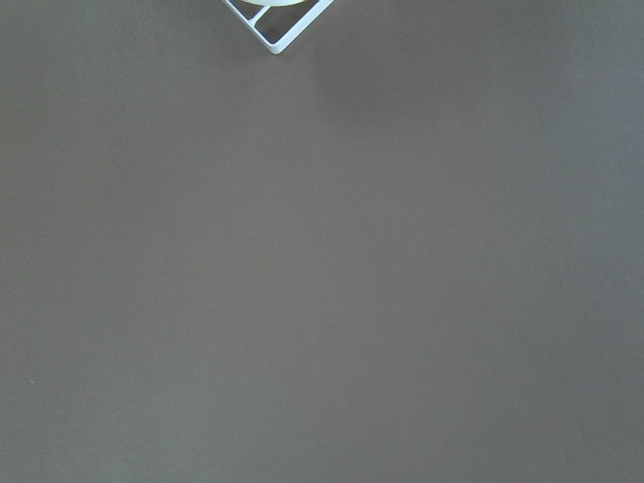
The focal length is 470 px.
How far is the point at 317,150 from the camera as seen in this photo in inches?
13.59

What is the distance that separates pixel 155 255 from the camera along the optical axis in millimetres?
355

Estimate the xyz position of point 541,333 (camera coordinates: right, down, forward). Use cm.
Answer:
(15.6, 6.4, 33.4)

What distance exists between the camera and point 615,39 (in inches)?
12.94

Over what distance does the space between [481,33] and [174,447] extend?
380mm

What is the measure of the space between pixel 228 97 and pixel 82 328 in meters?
0.210

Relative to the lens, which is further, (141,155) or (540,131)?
(141,155)

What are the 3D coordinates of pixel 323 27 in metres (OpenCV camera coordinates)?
(0.001, -0.160, 0.345)

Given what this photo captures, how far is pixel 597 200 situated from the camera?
0.330 m

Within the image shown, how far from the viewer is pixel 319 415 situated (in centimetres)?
34.6

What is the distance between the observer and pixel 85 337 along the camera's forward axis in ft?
1.179

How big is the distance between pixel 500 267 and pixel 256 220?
181 millimetres

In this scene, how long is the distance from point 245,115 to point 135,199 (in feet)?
0.345

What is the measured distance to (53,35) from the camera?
360 mm

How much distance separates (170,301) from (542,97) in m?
0.310

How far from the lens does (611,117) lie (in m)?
0.329

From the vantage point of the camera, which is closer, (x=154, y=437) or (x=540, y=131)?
(x=540, y=131)

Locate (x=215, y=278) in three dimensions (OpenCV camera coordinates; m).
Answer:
(-0.080, 0.025, 0.351)

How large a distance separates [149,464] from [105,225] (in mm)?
185

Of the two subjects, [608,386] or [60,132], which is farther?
[60,132]

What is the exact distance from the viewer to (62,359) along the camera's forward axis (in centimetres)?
36.1
